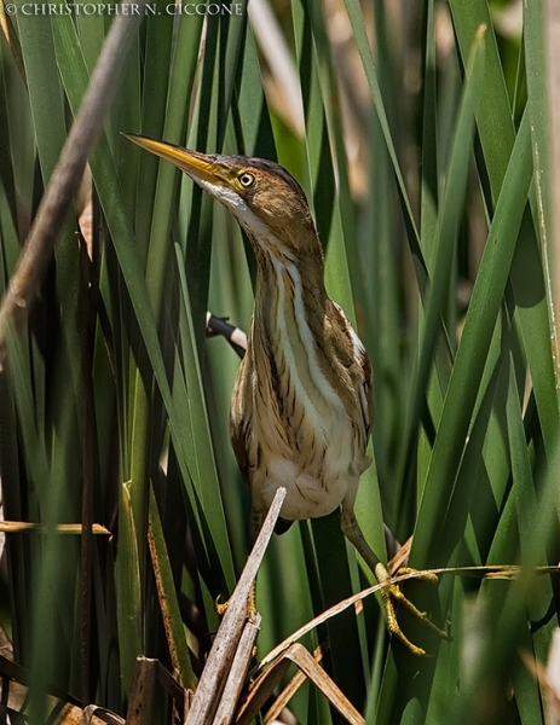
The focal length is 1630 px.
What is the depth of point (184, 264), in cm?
65.9
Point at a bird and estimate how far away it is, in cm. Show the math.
Pixel: (295, 363)
Opposite edges: (237, 156), (408, 649)
Size in the image = √((408 − 237)² + (649 − 156)²) = 522 px
True size ≈ 23.0 cm
Distance = focal length × true size / size in the image = 1630 × 23.0 / 522 = 71.8 cm
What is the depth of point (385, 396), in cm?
72.1
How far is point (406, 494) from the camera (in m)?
0.684
